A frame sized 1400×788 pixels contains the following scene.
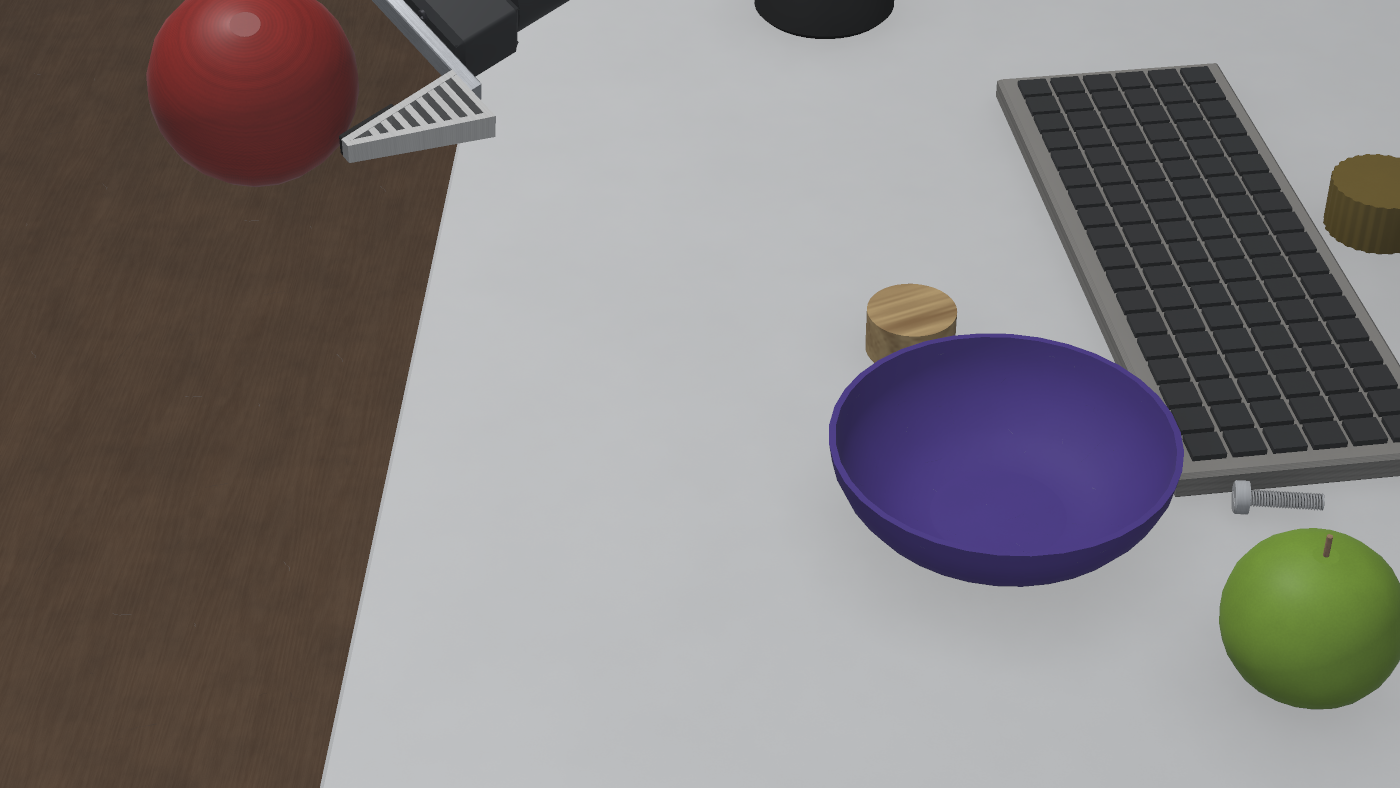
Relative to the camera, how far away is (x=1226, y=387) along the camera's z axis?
110.0 centimetres

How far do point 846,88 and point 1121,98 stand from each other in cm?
15.8

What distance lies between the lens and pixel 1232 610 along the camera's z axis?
3.083ft

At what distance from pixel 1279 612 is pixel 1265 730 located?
5.8 centimetres

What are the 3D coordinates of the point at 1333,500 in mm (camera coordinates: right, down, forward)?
(288, 48, 1061)

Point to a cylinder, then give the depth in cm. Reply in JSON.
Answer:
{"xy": [907, 318], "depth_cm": 113.6}

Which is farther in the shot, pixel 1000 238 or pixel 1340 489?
pixel 1000 238

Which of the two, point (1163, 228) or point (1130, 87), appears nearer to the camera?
point (1163, 228)

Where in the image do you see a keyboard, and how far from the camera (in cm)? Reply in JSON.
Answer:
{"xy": [1210, 276], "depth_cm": 117.2}

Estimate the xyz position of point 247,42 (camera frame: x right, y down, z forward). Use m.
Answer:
(-0.175, -0.136, 0.902)

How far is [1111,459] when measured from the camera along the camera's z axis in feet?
3.481

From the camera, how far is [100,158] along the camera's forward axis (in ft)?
8.418

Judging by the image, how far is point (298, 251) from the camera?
2419mm

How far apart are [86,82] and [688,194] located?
5.289 feet

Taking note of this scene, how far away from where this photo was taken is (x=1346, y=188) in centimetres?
121.3

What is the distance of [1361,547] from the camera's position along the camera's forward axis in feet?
3.080

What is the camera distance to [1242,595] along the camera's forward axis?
93.6 centimetres

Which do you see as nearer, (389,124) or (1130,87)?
(389,124)

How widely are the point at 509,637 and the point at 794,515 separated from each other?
14.7 cm
